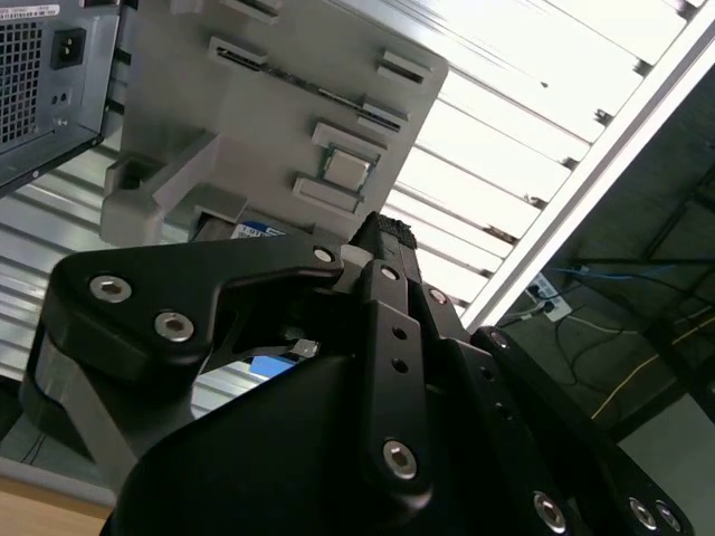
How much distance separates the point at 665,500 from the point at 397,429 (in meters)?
0.062

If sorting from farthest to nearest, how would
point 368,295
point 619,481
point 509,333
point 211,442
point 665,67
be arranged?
point 509,333, point 665,67, point 368,295, point 619,481, point 211,442

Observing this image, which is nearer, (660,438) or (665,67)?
(665,67)

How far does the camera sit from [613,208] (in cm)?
126.1

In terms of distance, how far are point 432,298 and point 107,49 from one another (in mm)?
321

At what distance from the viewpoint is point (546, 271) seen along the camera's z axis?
53.61 inches

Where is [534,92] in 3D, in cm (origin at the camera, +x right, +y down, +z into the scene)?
(13.4, -13.0, 33.1)

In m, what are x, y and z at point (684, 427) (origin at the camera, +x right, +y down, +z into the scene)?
(1.160, 0.575, 1.545)

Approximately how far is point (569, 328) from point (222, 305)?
5.233 ft

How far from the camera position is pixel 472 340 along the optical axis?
0.126m

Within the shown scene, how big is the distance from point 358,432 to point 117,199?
0.217 m

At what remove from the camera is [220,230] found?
1.111 ft

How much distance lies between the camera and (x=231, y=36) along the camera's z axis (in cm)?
31.0

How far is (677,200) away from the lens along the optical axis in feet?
4.065

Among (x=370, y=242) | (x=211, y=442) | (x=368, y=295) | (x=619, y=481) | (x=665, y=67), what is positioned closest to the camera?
(x=211, y=442)

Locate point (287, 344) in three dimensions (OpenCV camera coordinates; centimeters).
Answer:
(-1.7, 2.0, 11.2)

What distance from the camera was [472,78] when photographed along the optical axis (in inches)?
12.86

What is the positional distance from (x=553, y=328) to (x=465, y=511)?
5.151 feet

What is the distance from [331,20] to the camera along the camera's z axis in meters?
0.304

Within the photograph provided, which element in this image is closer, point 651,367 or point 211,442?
point 211,442

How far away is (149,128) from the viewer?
35.0 cm

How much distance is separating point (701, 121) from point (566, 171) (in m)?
1.088

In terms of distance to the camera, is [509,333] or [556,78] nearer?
[556,78]
